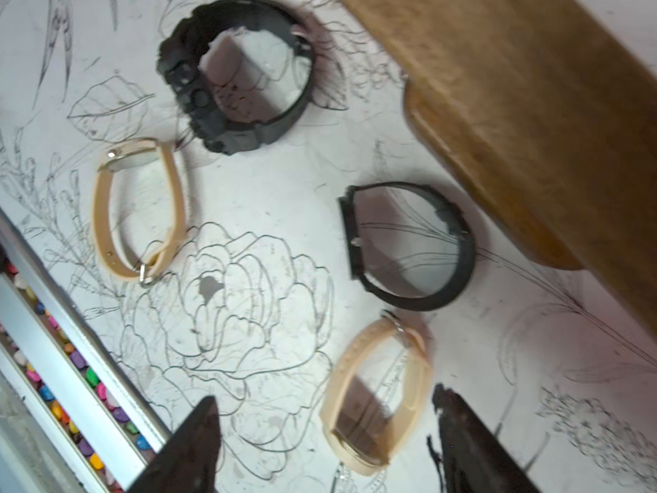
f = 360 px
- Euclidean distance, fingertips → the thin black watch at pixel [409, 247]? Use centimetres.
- 11.9 cm.
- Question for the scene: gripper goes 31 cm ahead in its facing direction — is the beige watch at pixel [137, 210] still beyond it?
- No.
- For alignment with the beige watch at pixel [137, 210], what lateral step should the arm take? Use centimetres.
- Left 12.0 cm.
